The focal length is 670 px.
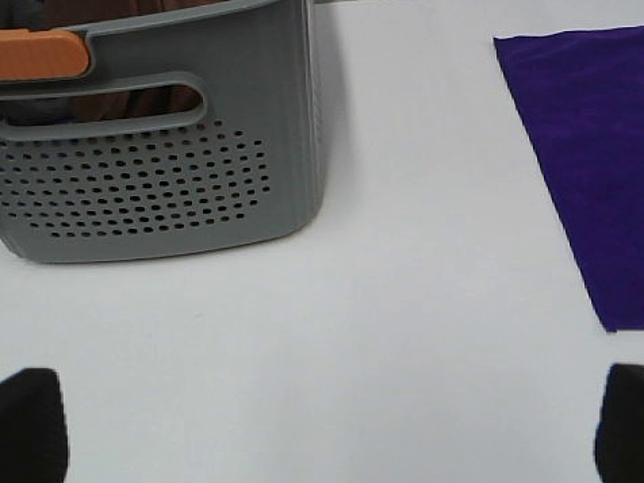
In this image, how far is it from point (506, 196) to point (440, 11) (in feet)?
0.88

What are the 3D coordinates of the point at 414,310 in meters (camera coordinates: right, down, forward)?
(0.061, 0.046, 0.439)

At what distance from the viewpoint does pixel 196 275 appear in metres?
0.47

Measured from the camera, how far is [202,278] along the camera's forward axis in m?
0.47

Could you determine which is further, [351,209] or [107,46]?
[351,209]

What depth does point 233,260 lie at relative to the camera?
1.578 ft

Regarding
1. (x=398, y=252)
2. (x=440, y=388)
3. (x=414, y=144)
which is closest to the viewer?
(x=440, y=388)

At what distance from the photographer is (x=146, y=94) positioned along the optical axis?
411 millimetres

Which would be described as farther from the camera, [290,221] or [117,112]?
[290,221]

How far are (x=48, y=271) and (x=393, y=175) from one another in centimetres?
26.7

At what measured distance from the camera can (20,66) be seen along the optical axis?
1.107 feet

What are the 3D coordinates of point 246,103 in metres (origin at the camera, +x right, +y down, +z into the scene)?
(-0.043, -0.079, 0.383)

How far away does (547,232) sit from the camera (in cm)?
47.5

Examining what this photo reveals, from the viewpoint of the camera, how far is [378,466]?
37.3 centimetres

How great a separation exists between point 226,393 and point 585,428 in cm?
21.0

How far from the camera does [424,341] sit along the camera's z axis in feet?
1.39

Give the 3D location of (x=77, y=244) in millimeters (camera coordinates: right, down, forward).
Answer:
(-167, 2, 463)

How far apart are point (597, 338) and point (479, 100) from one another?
248mm

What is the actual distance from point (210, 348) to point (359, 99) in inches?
10.76

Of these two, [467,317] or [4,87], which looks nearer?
[4,87]

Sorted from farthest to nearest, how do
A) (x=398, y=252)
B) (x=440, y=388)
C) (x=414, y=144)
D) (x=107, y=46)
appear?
(x=414, y=144) > (x=398, y=252) > (x=440, y=388) > (x=107, y=46)

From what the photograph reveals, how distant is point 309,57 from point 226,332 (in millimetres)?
183

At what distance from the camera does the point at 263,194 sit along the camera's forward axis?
0.45 m
